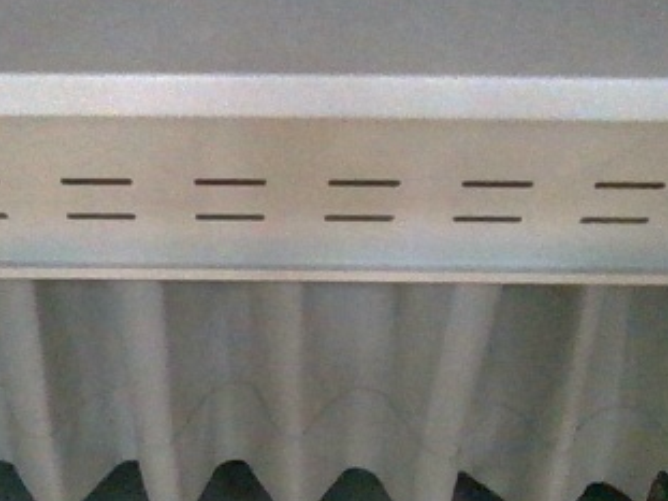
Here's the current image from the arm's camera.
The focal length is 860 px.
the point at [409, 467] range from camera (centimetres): 77.8
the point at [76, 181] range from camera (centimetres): 52.1
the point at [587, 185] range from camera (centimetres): 56.1
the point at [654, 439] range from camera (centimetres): 76.1
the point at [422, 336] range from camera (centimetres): 72.5
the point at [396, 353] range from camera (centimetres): 73.1
